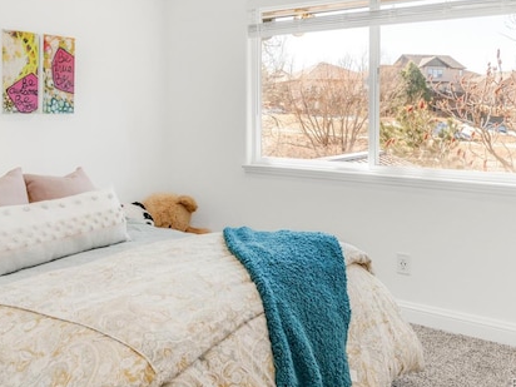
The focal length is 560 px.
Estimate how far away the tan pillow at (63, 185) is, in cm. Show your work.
Edge pixels: (26, 189), (91, 179)
Physical size ~ 34.4 cm
Size in the image = sqrt((91 - 26)**2 + (189 - 179)**2) = 66 px
Depth = focal length * physical size / size in the image = 560 * 34.4 / 66 = 291.9 cm
